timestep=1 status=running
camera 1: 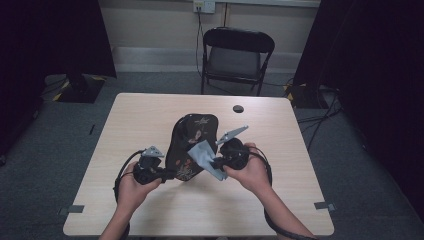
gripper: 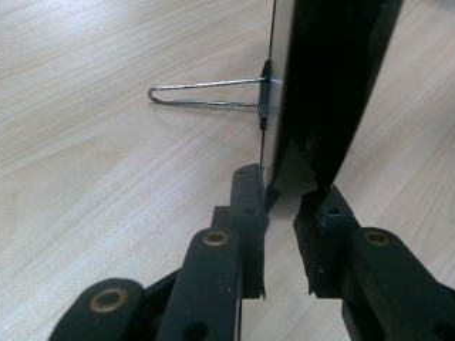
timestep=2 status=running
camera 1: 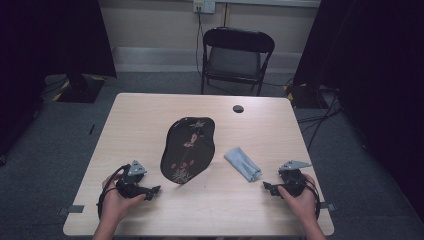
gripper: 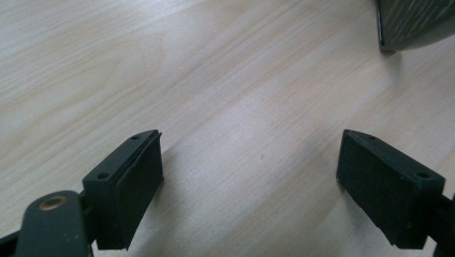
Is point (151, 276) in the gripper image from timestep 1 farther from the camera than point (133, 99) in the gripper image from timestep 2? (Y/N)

Y

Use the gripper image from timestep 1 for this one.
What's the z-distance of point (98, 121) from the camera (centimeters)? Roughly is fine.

roughly 19 centimetres

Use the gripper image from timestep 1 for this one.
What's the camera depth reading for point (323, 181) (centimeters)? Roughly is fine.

roughly 7 centimetres

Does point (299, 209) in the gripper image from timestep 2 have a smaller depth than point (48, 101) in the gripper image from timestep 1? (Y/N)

Y

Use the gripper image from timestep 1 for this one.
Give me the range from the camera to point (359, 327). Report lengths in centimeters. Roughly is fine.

roughly 7 centimetres

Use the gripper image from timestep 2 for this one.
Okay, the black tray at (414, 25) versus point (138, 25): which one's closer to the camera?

the black tray at (414, 25)

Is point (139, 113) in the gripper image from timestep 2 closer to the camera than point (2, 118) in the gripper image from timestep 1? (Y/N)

Y

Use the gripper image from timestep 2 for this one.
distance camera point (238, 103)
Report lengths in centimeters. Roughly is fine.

roughly 12 centimetres

